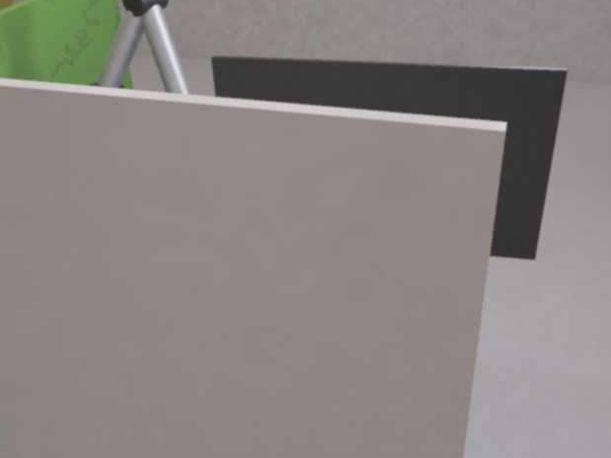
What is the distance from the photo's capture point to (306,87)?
40.49 inches

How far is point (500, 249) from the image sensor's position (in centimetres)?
110.6

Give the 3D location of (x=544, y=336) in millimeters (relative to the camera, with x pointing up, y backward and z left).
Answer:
(-377, -2454, -840)

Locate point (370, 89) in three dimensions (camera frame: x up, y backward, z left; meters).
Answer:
(0.202, -1.009, -0.094)

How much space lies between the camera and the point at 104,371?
3.333 ft

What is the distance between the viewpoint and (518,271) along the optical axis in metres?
2.777

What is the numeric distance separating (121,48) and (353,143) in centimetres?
66.0

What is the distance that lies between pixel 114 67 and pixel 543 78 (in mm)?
714

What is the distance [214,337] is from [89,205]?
23.0 cm

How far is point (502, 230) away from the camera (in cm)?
108.7

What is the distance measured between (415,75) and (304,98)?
0.546ft

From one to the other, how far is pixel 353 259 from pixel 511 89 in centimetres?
37.7

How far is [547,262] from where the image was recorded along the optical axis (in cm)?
282.6

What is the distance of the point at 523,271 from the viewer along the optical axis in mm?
2776

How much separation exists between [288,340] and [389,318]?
0.458ft

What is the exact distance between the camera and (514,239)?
1.091 m

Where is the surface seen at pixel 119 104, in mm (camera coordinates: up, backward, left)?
(136, -759, 202)

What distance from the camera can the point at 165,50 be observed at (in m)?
1.192
